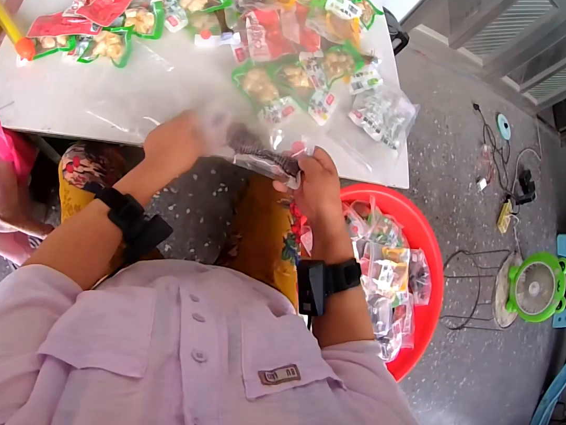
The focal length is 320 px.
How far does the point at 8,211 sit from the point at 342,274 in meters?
0.576

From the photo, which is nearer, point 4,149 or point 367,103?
point 4,149

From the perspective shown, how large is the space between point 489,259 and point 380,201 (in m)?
0.963

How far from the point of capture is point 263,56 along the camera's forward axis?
1.553 feet

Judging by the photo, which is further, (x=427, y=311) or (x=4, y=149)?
(x=427, y=311)

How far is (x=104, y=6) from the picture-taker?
40.6cm

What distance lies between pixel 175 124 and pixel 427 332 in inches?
39.73

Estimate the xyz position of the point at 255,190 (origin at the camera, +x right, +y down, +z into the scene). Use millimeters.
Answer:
(-46, -36, 524)

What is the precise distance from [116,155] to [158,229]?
21.2 cm

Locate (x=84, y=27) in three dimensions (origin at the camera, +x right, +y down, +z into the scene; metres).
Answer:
(-0.309, -0.304, 0.382)

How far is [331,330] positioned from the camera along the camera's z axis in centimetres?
39.2

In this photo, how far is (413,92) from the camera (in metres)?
1.320

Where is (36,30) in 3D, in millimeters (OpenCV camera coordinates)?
(-391, -301, 345)

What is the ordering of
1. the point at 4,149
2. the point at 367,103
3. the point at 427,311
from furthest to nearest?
the point at 427,311
the point at 367,103
the point at 4,149

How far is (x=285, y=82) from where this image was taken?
498 millimetres

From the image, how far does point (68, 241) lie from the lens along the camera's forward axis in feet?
0.870

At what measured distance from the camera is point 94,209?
0.973ft

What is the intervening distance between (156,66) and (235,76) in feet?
0.414

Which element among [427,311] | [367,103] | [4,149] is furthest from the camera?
[427,311]

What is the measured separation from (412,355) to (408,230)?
416 mm

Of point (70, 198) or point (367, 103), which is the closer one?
point (70, 198)

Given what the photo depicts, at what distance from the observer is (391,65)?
61.1 centimetres

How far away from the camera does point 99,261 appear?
291 millimetres
